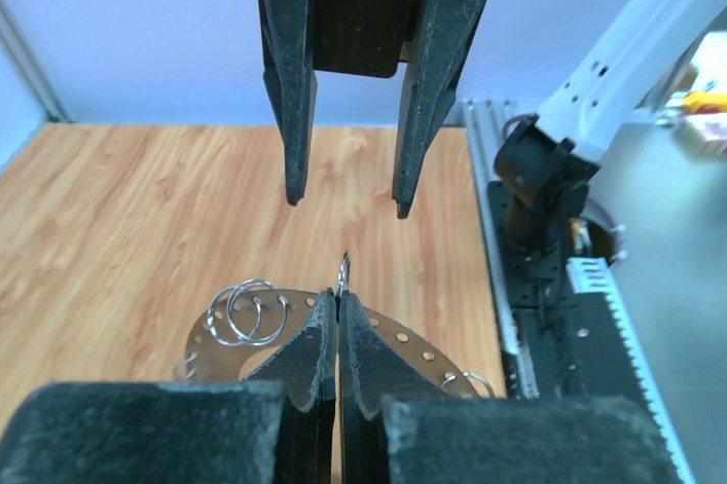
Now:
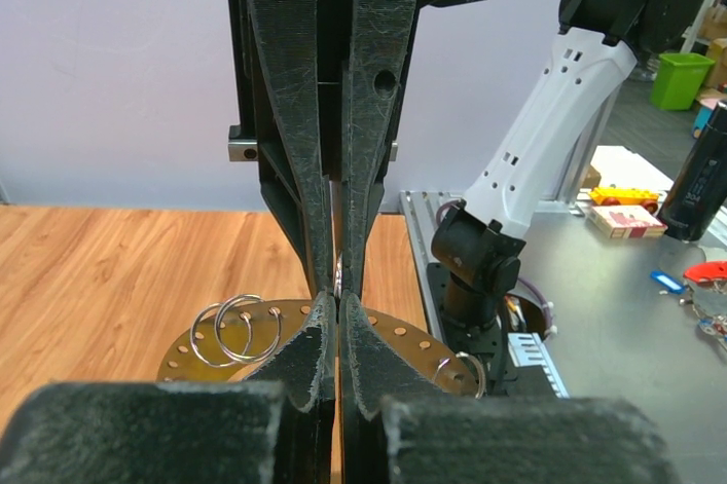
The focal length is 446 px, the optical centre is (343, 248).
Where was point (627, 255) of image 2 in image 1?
[719, 172]
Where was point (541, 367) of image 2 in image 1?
[603, 294]
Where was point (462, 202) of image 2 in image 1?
[534, 117]
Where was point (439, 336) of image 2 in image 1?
[496, 260]
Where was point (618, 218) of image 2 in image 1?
[714, 129]
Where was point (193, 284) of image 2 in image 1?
[250, 202]
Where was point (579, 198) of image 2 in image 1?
[670, 105]
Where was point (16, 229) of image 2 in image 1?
[82, 148]
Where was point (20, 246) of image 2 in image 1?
[87, 164]
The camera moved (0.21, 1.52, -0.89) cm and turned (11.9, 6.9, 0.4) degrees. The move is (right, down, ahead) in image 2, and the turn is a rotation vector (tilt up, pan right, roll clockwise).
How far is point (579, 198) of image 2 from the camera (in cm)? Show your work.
Match in image 1: (670, 105)
Lens distortion: small
Corrected for the turn = (670, 105) rotated by (-11.9, -6.9, -0.4) degrees = (582, 207)
Shift in y = 207 - 198 = 9 px, too small to triangulate
Estimated depth: about 80.3 cm
